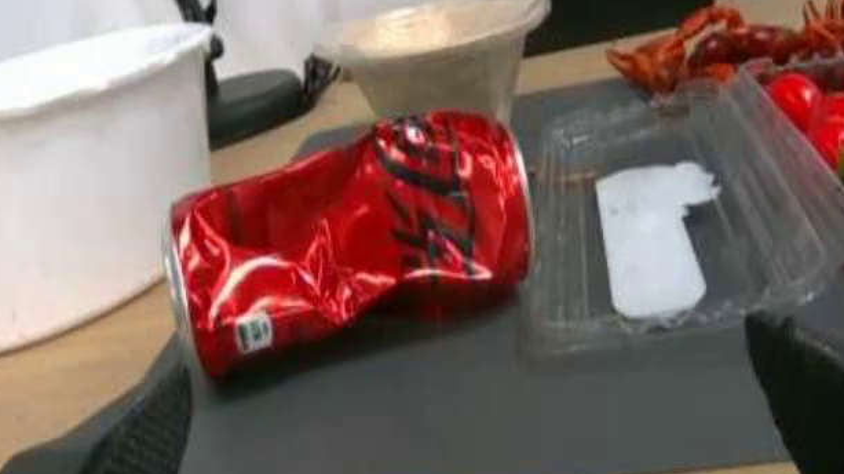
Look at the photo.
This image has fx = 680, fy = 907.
[request] The crushed red can is how far from the camera (cm)? Format: JSON
[reply] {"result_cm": 26.0}
[request] Guess the length of the crushed red can. Report lengths in cm. Format: JSON
[reply] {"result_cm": 13.5}
